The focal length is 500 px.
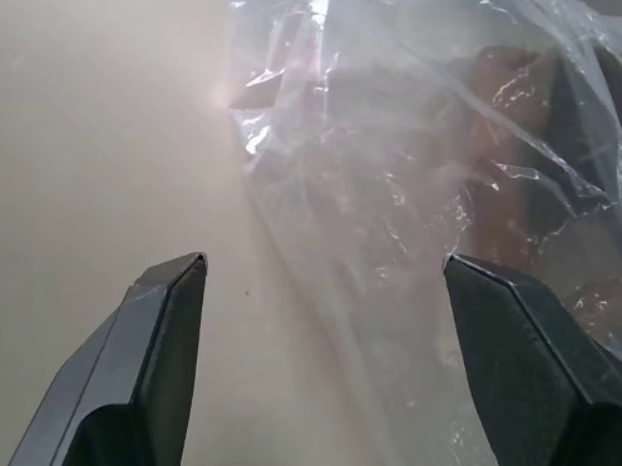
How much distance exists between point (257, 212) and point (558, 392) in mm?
104

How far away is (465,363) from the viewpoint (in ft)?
0.30

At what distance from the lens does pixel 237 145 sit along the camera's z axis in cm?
16.3

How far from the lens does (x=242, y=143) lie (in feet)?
0.53

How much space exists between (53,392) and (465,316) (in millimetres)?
70

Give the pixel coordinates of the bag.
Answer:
(386, 169)

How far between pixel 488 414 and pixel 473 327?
0.59 inches

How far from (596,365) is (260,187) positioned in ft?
0.35

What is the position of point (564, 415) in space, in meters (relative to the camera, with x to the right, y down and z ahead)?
(0.032, 0.023, 0.063)

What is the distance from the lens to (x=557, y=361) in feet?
0.22

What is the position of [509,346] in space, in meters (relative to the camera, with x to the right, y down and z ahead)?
(0.030, 0.017, 0.076)

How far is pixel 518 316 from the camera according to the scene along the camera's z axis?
0.07m

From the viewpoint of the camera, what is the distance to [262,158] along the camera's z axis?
0.16m

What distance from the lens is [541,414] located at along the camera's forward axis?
0.219 ft

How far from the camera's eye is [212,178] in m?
0.15
